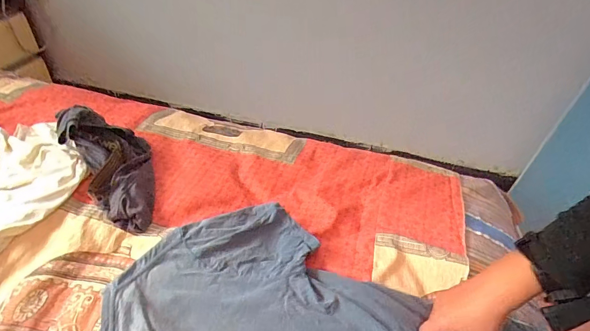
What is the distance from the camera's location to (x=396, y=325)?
1.610ft

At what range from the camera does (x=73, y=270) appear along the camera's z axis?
20.84 inches

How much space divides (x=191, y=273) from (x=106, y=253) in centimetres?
15.1

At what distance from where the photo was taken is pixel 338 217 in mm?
655

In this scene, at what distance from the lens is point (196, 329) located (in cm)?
47.1

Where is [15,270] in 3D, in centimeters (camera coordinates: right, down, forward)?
(-41.6, 15.7, 51.3)

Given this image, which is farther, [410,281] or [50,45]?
[50,45]

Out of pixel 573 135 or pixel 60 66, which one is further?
pixel 60 66

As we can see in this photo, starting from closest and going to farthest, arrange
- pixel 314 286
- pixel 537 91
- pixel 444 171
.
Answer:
pixel 314 286 → pixel 444 171 → pixel 537 91

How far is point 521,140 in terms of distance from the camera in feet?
4.859

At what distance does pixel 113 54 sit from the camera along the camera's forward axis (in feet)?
5.037

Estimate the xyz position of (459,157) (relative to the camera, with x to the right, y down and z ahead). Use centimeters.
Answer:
(73.1, -3.7, 153.7)

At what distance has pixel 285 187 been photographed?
73.0 centimetres

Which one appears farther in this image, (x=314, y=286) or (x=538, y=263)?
(x=314, y=286)

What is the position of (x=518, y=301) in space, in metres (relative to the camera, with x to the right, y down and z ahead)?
(0.269, 0.164, 0.414)

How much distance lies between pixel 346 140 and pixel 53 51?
1459mm

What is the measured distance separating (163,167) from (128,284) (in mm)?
278

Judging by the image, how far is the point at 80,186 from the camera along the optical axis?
2.088ft

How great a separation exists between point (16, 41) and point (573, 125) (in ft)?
7.286

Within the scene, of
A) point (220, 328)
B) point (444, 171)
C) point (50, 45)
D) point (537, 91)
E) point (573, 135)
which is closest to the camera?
point (220, 328)

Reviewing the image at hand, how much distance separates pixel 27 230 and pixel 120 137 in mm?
234

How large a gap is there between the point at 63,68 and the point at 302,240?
5.695 feet

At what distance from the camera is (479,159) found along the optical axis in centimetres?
154.3
